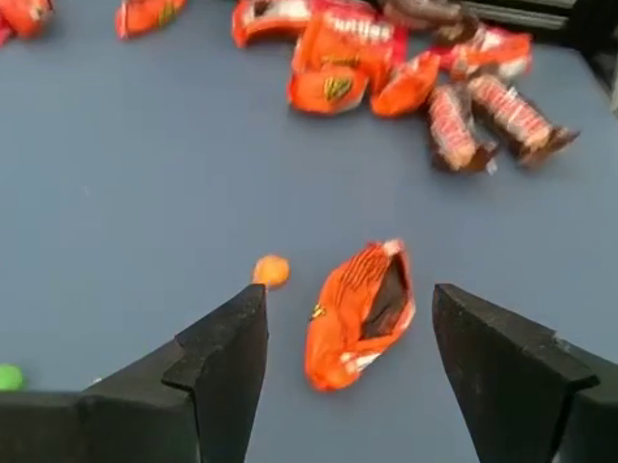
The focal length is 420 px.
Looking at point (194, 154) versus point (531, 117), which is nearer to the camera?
point (194, 154)

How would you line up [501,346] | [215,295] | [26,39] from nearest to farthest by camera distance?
[501,346], [215,295], [26,39]

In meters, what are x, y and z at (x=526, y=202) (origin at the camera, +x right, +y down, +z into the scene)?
(0.136, -0.018, 0.262)

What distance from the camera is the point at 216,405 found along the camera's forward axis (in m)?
0.068

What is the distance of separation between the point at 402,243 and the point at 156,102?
185 millimetres

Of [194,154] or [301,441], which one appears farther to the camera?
[194,154]

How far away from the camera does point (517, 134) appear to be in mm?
280

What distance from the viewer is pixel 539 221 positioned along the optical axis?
0.828 feet

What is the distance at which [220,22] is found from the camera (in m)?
0.353

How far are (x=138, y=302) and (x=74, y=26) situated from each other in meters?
0.254

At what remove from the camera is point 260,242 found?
22.0 centimetres

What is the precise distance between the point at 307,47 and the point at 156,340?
0.235 metres

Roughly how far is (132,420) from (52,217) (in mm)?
206

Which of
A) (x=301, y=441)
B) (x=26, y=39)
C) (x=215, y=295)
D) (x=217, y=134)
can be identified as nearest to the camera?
(x=301, y=441)

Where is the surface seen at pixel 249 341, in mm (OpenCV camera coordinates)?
(-12, 22, 84)

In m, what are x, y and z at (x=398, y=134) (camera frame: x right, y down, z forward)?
(0.061, -0.066, 0.288)

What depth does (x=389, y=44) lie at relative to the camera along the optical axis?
33.4cm

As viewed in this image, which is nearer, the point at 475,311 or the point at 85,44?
the point at 475,311

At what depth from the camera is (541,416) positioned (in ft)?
0.205

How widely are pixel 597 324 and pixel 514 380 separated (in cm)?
18.4

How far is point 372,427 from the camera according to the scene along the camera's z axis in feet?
0.554

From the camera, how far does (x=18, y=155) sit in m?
0.237
